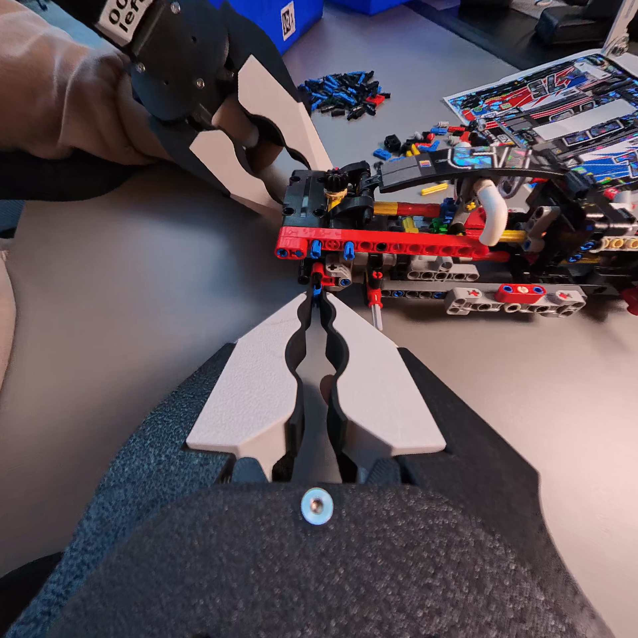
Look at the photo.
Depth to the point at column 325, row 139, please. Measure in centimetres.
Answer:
28.9 cm
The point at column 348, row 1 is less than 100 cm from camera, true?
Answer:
Yes
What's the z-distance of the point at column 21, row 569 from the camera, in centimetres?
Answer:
12.4 cm
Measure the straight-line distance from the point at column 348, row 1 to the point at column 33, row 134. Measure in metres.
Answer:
0.534 m
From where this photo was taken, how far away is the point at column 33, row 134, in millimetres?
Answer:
243 mm
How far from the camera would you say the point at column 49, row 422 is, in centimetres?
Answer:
16.7 cm
